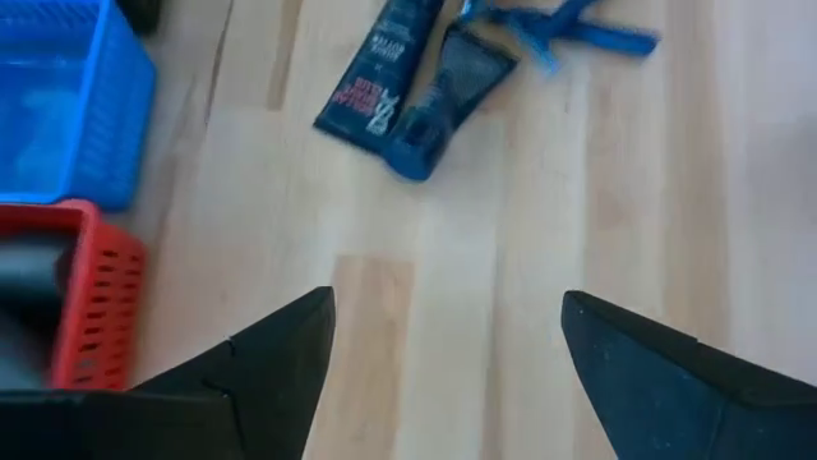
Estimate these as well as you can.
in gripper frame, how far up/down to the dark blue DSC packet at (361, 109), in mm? Move 41 mm up.
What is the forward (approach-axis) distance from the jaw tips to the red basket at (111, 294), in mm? Around 93 mm to go.
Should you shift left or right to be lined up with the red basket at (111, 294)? Left, no doubt.
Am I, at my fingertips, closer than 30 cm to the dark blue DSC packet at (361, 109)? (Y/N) Y.
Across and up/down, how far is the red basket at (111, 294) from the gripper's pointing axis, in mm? Shift 167 mm left and 48 mm down.
